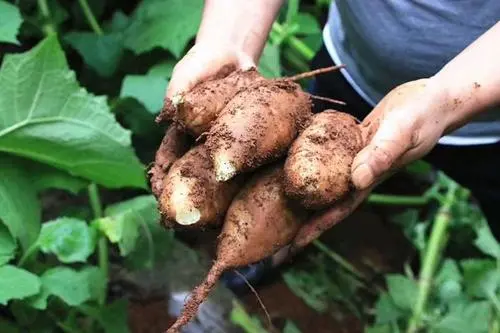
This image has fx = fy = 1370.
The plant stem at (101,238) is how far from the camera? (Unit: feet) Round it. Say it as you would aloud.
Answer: five feet
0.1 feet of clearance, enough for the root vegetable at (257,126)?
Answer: no
